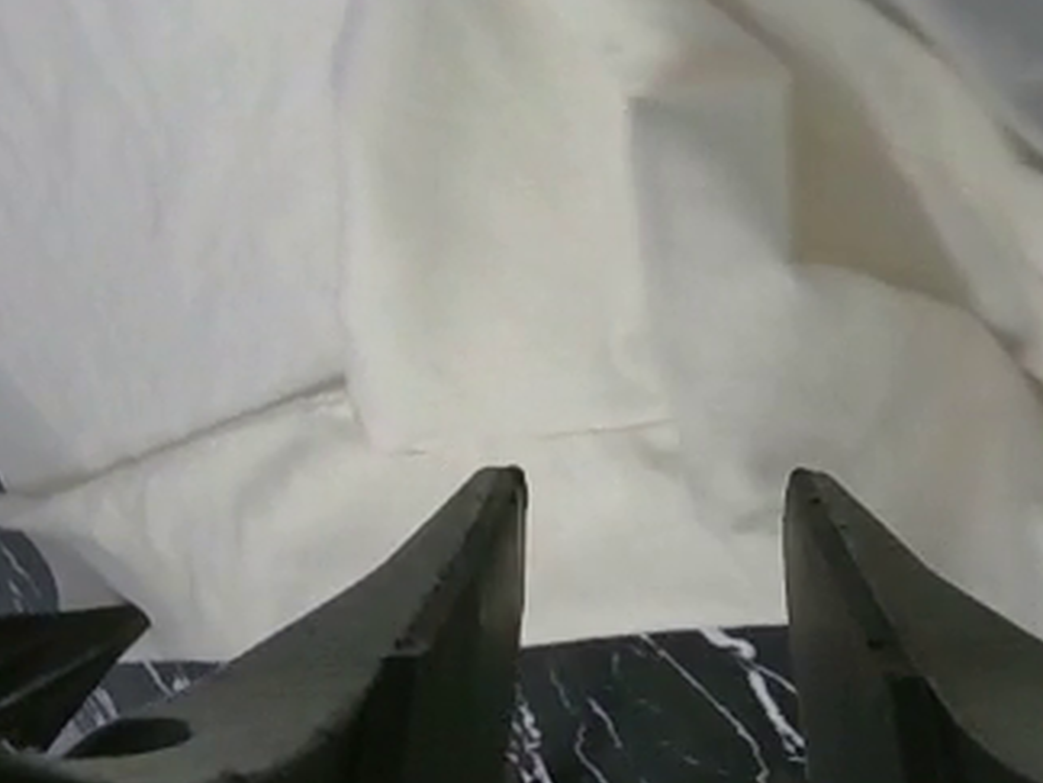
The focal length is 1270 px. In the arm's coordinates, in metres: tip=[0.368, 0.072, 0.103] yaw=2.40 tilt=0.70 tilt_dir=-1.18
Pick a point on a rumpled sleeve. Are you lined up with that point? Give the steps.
Rumpled sleeve: at (915, 159)
Spot straight below the gripper: (984, 203)
Offset right in the image ~ -0.014 m
Offset up in the image ~ 0.003 m
Image right, in the arm's axes = (cos(yaw), sin(yaw)) = (cos(2.40), sin(2.40)) = (-0.737, 0.675)
Image up, in the arm's axes = (-sin(yaw), cos(yaw)) = (-0.675, -0.737)
Move = offset right * image right + offset up * image up = -0.014 * (-0.737, 0.675) + 0.003 * (-0.675, -0.737) = (0.008, -0.012) m
Goal = tip + move = (0.368, 0.072) + (0.008, -0.012) = (0.376, 0.060) m
Length of the move = sqrt(0.008**2 + (-0.012)**2) = 0.014 m
Lined up (within 0.02 m)? 0.014 < 0.02, so yes
